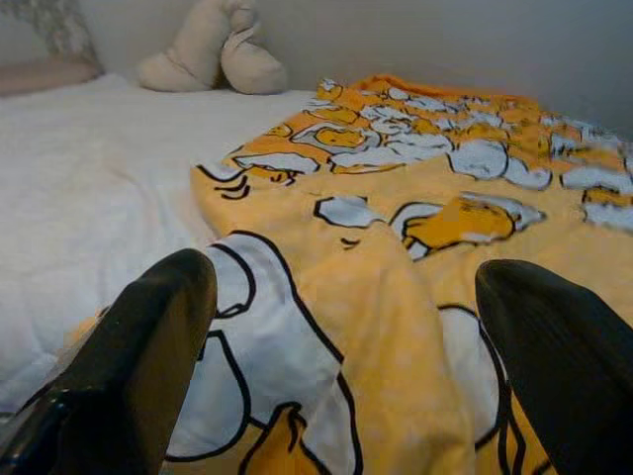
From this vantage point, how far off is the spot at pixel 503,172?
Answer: about 65.1 cm
